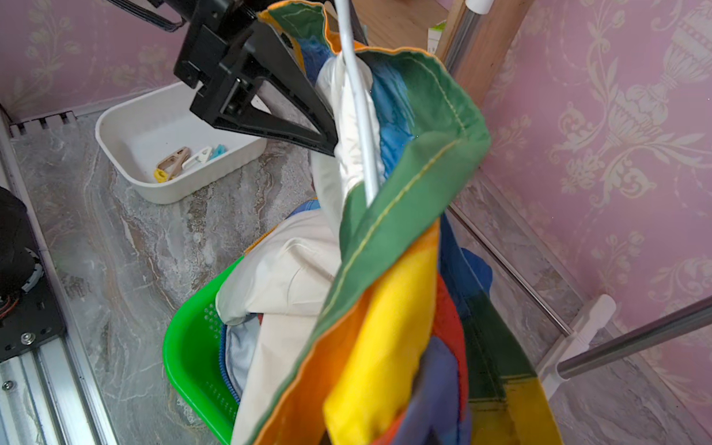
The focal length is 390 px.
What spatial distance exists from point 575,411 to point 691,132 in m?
0.414

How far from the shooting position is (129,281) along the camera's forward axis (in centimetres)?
55.7

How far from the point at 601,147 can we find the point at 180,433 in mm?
716

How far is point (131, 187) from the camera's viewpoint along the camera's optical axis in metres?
0.630

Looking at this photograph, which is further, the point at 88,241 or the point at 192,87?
the point at 88,241

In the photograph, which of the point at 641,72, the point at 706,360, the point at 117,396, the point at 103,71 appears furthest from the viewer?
the point at 103,71

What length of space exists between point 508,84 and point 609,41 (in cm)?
18.1

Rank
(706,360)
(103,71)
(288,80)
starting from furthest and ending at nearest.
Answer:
(103,71), (706,360), (288,80)

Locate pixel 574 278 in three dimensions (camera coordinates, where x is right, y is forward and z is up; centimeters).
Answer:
(42.2, 72.4, -10.0)

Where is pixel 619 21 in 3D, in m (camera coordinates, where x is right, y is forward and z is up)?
(0.373, 0.530, 0.263)

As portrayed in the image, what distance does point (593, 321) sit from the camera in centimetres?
63.0

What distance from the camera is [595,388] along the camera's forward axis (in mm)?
617

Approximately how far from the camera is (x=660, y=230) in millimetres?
580

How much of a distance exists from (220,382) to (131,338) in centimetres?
15.0

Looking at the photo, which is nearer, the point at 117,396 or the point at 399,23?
the point at 117,396

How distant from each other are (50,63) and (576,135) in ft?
2.899

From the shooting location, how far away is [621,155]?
1.930 ft

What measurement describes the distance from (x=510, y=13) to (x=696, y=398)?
2.190 feet

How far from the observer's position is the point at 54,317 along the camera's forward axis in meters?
0.508

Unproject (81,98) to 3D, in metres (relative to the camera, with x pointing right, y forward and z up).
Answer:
(-0.502, 0.739, 0.211)

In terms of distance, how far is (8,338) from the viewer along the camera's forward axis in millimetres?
487

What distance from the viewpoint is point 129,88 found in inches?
30.49

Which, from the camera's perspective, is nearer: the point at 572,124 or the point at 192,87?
the point at 192,87
